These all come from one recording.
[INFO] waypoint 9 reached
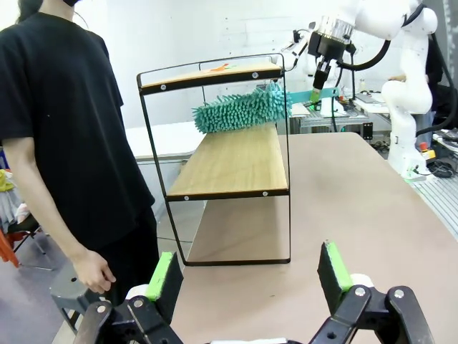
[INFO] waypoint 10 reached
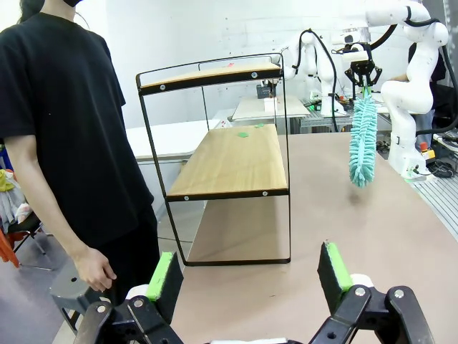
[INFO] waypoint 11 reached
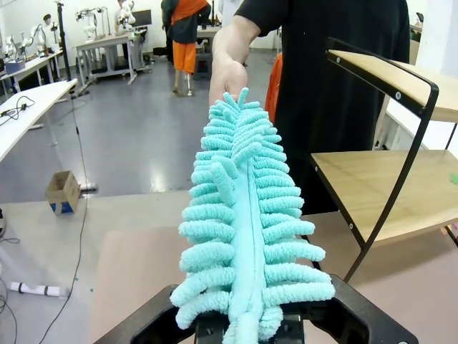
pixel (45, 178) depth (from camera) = 78.1 in
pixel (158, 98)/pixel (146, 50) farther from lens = pixel (146, 50)
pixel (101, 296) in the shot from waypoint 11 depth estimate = 14.6 in
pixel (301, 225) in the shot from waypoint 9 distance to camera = 22.1 in
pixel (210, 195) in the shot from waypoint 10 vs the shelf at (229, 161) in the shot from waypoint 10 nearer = pixel (210, 195) in the shot from waypoint 10
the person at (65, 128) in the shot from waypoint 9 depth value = 18.3 in
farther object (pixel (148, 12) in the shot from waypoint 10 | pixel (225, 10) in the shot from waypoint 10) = pixel (225, 10) in the shot from waypoint 10
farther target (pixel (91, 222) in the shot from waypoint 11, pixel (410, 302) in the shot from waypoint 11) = pixel (91, 222) in the shot from waypoint 11
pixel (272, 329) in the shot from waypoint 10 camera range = 13.4 in
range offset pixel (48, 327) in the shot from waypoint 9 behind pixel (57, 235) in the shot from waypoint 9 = 26.6 in
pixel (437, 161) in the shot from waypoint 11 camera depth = 16.9 in
